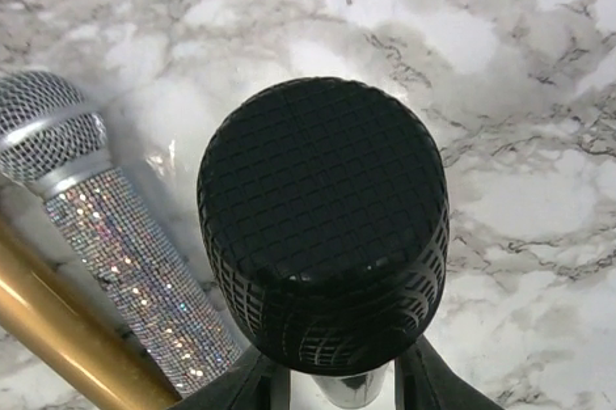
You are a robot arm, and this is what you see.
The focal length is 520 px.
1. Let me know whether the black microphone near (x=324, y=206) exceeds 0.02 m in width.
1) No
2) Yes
2
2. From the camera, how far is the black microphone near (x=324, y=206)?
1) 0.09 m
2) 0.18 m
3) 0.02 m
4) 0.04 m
1
